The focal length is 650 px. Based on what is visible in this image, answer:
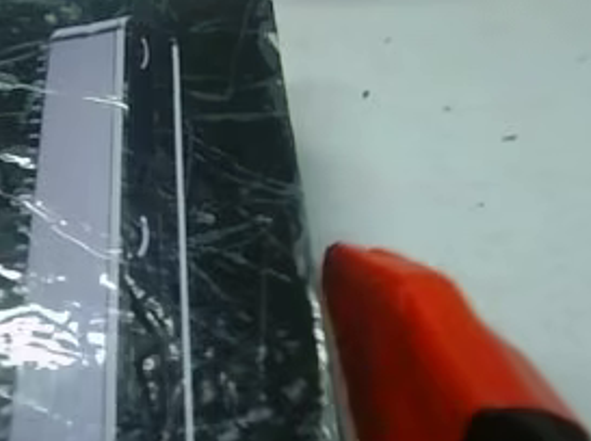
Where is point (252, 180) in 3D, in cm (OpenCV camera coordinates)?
(-0.7, -0.6, 10.3)

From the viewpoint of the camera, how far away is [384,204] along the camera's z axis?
146mm

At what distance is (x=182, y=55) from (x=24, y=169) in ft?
0.118

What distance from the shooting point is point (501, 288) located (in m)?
0.137

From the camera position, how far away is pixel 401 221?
0.144 metres

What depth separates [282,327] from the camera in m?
0.088

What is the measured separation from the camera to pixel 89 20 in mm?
125

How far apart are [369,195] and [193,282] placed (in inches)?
2.56

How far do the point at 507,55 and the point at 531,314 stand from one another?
7.5 cm

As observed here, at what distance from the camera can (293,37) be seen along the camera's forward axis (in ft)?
0.582

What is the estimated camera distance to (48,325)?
8.3 cm

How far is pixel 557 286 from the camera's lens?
139mm

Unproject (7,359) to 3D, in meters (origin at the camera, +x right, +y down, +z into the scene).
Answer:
(-0.038, 0.018, 0.080)

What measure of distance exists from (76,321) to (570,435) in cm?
6.2

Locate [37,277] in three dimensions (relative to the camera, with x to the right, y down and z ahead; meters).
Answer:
(-0.036, 0.008, 0.088)

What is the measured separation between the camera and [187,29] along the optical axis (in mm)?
124

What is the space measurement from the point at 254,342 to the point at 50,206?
39 millimetres
